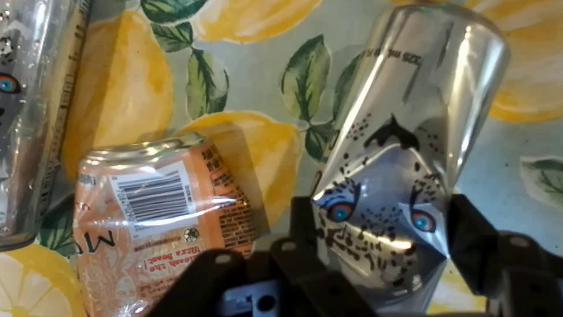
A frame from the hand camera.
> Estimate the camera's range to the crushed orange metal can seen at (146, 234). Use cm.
approximately 19.2 centimetres
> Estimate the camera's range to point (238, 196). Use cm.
approximately 20.3 centimetres
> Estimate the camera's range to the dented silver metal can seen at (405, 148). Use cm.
approximately 14.6 centimetres
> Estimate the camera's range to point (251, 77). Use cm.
approximately 22.1 centimetres
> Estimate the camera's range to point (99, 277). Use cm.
approximately 19.7 centimetres
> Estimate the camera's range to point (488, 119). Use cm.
approximately 20.3 centimetres
